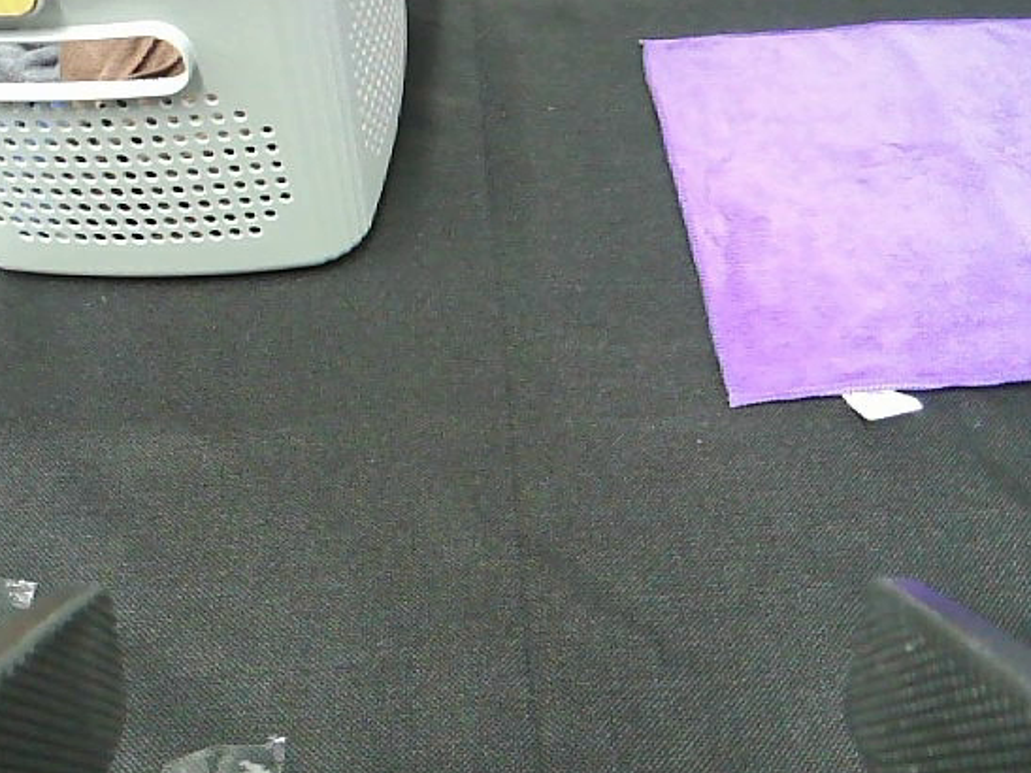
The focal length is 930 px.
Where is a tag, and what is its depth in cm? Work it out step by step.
Position in the image: (879, 404)
Edges: (849, 406), (922, 406)
Apparent span = 922 - 849 = 73 px
Actual span ≈ 2.7 cm
Distance = focal length * actual span / apparent span = 930 * 2.7 / 73 = 34.4 cm
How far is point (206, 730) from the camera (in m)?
0.289
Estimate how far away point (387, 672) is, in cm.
29.8
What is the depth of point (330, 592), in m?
0.316
